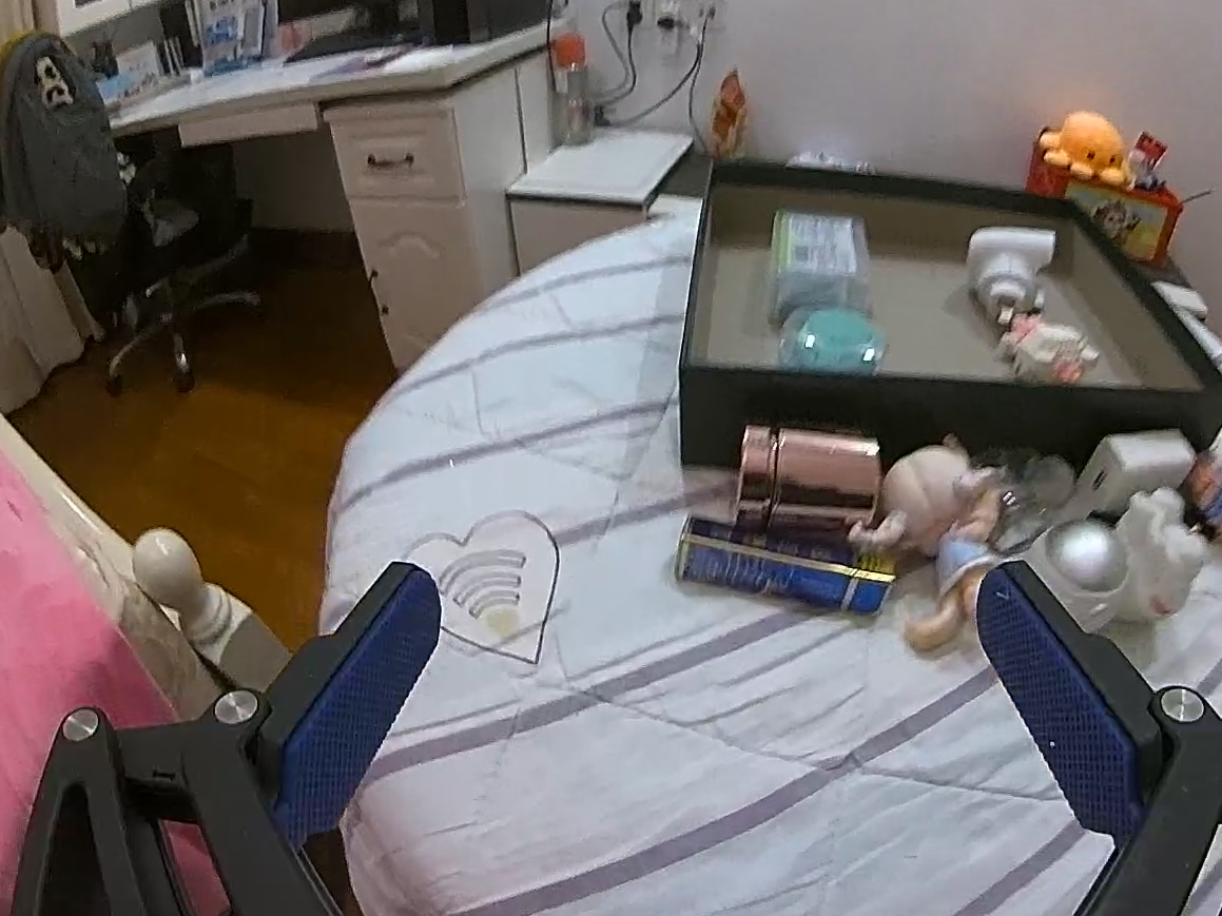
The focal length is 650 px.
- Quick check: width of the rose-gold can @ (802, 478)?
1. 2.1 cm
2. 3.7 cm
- 2
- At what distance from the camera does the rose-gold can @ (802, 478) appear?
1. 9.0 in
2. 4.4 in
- 1
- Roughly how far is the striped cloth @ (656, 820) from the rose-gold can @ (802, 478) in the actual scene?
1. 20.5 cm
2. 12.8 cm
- 2
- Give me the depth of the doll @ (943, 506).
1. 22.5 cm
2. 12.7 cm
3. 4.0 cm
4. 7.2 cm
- 1
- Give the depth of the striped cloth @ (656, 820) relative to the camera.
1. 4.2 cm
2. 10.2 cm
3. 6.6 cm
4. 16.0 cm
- 4
